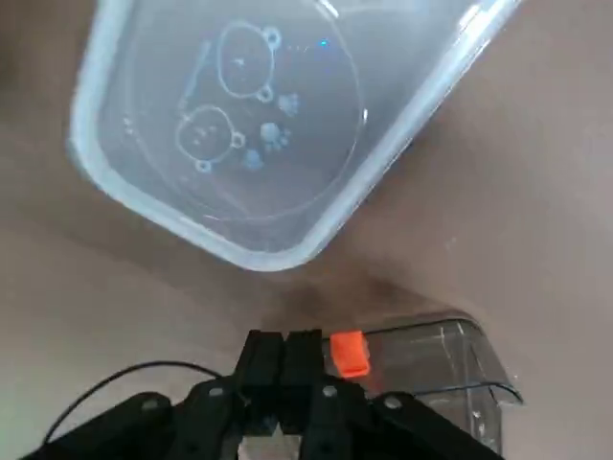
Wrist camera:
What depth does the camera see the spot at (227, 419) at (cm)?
9.1 centimetres
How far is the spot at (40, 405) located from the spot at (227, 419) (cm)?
23.1 centimetres
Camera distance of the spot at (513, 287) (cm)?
17.4 centimetres
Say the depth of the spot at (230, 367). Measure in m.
0.214 metres
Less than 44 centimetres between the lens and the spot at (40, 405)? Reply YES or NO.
YES
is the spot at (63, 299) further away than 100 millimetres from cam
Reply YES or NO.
YES
